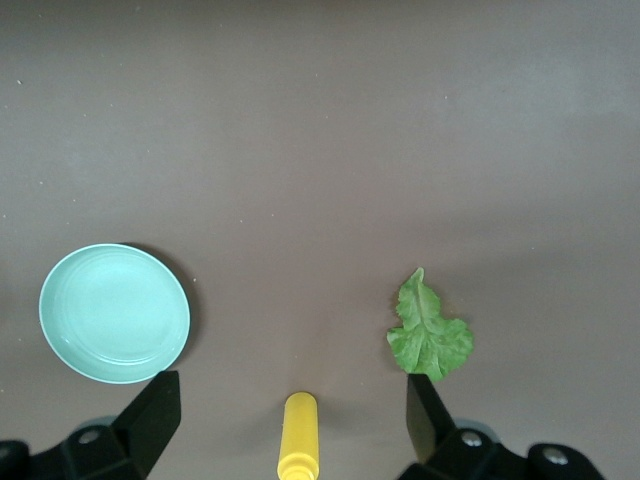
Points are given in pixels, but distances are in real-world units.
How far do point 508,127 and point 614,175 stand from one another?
0.557ft

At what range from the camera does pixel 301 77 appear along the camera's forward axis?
49.7cm

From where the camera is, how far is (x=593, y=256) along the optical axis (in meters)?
0.555

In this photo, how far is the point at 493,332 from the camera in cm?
57.0

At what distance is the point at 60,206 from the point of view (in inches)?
20.26

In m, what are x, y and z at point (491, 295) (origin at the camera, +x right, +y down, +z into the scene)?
(0.245, 0.078, 0.559)

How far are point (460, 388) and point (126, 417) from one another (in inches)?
22.28

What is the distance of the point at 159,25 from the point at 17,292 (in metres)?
0.410

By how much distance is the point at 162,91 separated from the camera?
493mm

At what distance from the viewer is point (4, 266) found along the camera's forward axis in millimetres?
526

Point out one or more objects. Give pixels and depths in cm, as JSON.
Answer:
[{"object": "lettuce", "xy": [429, 334], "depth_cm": 55.4}]

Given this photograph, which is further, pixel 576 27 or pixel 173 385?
pixel 576 27

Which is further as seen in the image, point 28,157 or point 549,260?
point 549,260

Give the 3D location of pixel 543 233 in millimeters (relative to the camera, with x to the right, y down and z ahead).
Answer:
(314, -12, 546)

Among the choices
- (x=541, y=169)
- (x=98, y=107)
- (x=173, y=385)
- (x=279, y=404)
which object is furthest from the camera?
(x=279, y=404)

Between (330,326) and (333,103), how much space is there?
1.009 feet

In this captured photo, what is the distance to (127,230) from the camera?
1.718 ft

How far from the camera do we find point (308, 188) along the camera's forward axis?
0.522 metres
